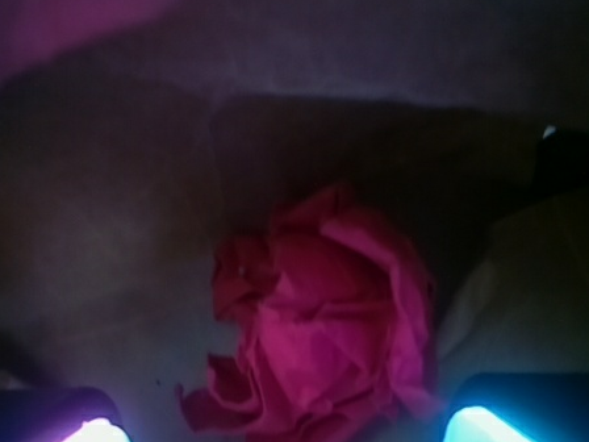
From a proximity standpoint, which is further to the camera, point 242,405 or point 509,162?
point 509,162

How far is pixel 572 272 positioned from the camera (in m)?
0.115

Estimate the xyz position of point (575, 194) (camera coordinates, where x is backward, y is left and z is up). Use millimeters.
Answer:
(-117, -75, 8)

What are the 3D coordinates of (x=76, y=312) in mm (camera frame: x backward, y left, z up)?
(-116, 61, -25)

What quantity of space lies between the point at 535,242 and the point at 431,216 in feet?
0.091

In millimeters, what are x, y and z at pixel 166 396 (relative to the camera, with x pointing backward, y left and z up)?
(-112, 35, -47)

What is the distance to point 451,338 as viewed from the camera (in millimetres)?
108

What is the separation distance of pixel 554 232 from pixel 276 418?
0.291ft

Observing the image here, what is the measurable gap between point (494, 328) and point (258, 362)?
6.9 cm

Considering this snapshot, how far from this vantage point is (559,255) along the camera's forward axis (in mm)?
116

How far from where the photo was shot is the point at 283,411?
8.1 cm

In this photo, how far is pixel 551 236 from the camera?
0.117 meters

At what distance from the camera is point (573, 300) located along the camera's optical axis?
0.373 feet

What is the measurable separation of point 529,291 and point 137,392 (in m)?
0.109

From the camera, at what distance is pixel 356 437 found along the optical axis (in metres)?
0.109

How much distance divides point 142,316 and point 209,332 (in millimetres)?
20

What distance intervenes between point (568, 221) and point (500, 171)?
23 millimetres

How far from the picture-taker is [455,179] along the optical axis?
12.6 cm

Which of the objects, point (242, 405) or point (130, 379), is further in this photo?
point (130, 379)

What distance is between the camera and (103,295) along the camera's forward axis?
0.117 meters
